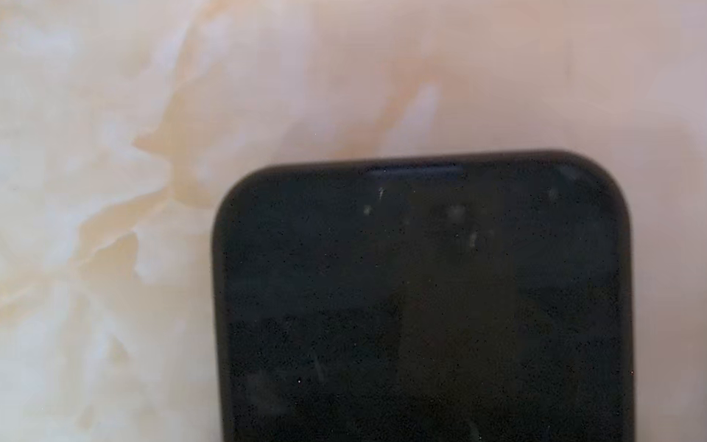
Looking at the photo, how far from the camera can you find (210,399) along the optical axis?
0.105 meters

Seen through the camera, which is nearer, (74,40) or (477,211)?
(477,211)

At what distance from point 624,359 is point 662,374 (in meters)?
0.014

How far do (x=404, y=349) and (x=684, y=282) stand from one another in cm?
5.5

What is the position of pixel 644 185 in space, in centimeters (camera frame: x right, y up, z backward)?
(5.6, 0.7, -8.9)

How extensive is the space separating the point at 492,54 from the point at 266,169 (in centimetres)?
4.7

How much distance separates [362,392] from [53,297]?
6.8 centimetres

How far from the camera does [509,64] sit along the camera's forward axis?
9.5 cm

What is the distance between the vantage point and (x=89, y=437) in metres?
0.110

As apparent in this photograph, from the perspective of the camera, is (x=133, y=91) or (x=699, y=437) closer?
(x=699, y=437)

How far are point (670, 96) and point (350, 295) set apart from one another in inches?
2.75

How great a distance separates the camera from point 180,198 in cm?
10.7

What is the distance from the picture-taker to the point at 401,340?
0.089 metres

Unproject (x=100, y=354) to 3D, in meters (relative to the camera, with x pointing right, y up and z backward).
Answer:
(-0.051, -0.026, -0.110)

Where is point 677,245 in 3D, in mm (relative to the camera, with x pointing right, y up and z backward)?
(63, -4, -87)

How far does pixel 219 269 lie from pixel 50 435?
5.4cm

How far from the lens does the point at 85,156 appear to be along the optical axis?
0.365 ft

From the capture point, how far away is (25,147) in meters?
0.114

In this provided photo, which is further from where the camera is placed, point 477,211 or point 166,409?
point 166,409

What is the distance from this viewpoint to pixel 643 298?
0.290 feet

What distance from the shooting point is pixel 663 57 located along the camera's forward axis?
89 mm
